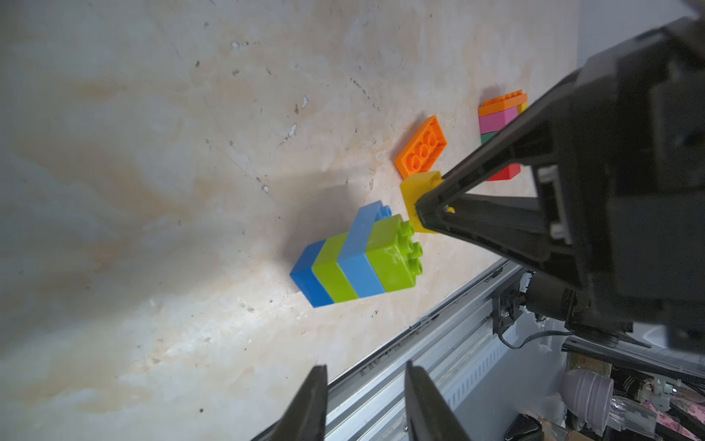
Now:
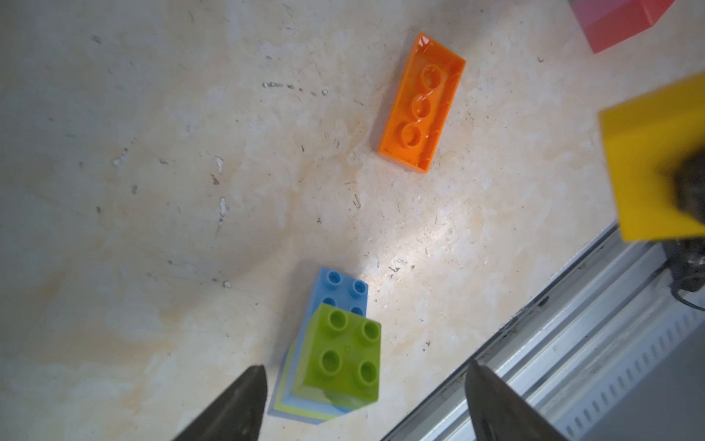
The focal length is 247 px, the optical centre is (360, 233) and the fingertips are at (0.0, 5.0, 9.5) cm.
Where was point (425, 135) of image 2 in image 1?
[420, 167]
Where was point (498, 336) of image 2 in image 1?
[408, 332]
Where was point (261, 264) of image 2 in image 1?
[297, 188]
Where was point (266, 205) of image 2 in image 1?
[319, 149]
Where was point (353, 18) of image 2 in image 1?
[405, 84]
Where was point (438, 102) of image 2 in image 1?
[430, 155]
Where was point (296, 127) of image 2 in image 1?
[357, 115]
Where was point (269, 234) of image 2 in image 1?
[312, 170]
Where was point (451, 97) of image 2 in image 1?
[436, 156]
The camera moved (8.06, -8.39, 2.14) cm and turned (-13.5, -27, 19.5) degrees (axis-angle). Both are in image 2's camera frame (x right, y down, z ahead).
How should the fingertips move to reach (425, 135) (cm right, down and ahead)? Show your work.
Same point in image 1: (420, 167)
Lens distortion: small
With the camera's turn undone = (420, 167) rotated by (13.5, 27, -19.5) degrees = (536, 22)
Disparity in y = 22 - 135 = -113 px
Pixels from centre = 22 - 233 = -211 px
Depth = (focal length · move down - pixels from centre · move ahead) / disparity = (247 · (-8.39) - (-211) · 2.14) / (-113) = (-2072.33 - (-451.54)) / (-113) = -1620.79 / (-113) = 14.3 cm
Right of the camera ≈ 3.8 cm
Down from the camera ≈ -5.3 cm
From the fingertips = (right, down, depth) - fingertips = (3.8, -5.3, 14.3) - (0.0, 5.0, 9.5) = (3.8, -10.3, 4.8) cm
Would closing now pinch that exact spot? no
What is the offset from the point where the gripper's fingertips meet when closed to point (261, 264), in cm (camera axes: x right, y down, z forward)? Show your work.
Same point in image 1: (297, 188)
Lens distortion: small
With the camera's turn undone = (297, 188) rotated by (13.5, 27, -19.5) degrees = (391, 131)
Disparity in y = 131 - 264 = -133 px
Pixels from centre = 131 - 233 = -102 px
Depth = (focal length · move down - pixels from centre · move ahead) / disparity = (247 · (-8.39) - (-102) · 2.14) / (-133) = (-2072.33 - (-218.28)) / (-133) = -1854.05 / (-133) = 13.9 cm
Right of the camera = (x - centre x) · depth / focal length = (261 - 360) · 13.9 / 247 = -5.6 cm
Down from the camera = (y - centre y) · depth / focal length = (264 - 233) · 13.9 / 247 = 1.7 cm
From the fingertips = (right, down, depth) - fingertips = (-5.6, 1.7, 13.9) - (0.0, 5.0, 9.5) = (-5.6, -3.3, 4.4) cm
Would closing now pinch that exact spot? no
